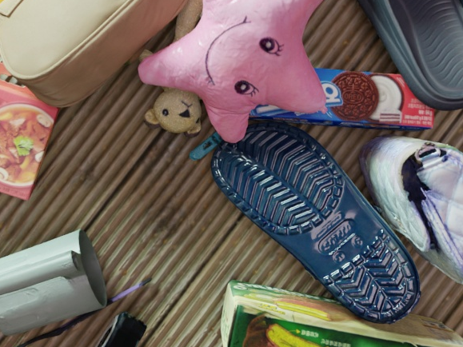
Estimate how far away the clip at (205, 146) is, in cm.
78.8
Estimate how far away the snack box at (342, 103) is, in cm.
77.5
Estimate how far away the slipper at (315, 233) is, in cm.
75.1
